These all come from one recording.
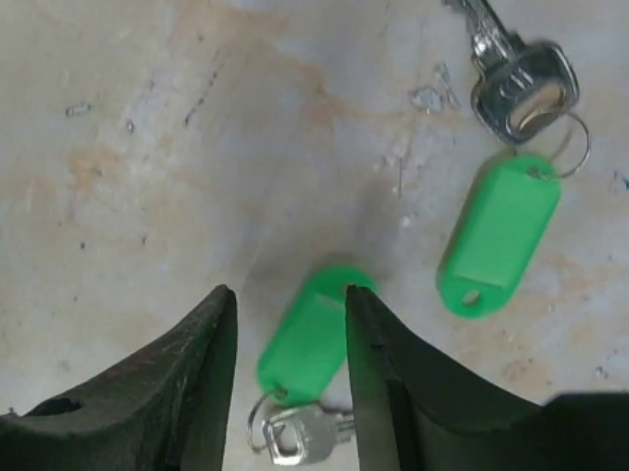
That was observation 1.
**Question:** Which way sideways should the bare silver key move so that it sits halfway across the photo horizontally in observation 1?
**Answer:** left

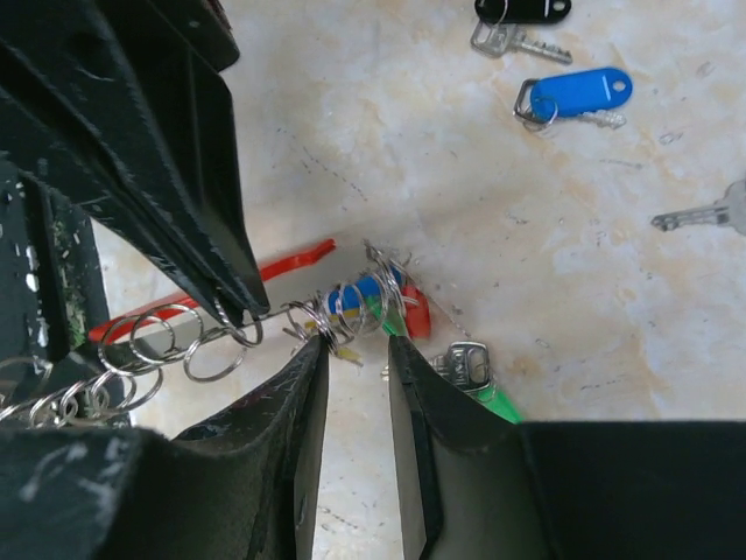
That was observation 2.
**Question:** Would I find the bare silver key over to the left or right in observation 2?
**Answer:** right

